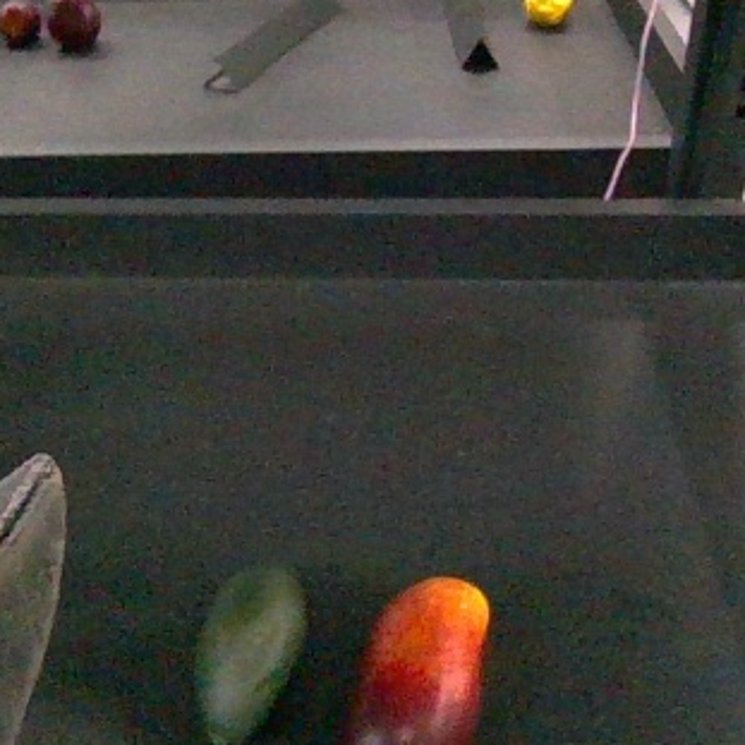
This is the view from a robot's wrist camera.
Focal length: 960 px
Across, is the dark green avocado at (x=250, y=647) bigger than 24 millimetres?
Yes.
The dark green avocado at (x=250, y=647): how long? Roughly is fine. Tell me briefly.
96 millimetres or so.
Give me the range from the camera to the dark green avocado at (x=250, y=647). Roughly is fine. Tell me briefly.
492 millimetres.
